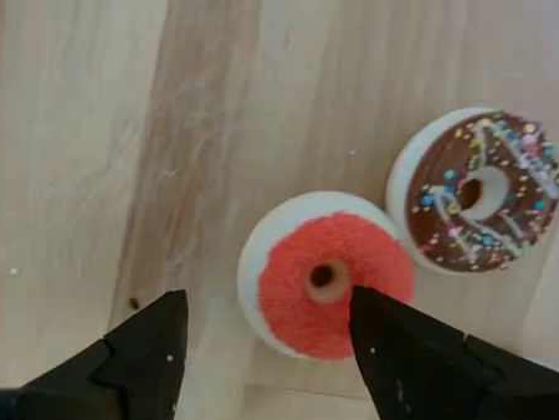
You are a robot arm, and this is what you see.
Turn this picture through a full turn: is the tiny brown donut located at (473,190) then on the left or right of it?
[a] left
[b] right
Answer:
b
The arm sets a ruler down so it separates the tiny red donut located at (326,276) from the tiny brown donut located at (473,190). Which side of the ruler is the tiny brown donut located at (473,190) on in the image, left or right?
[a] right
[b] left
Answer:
a
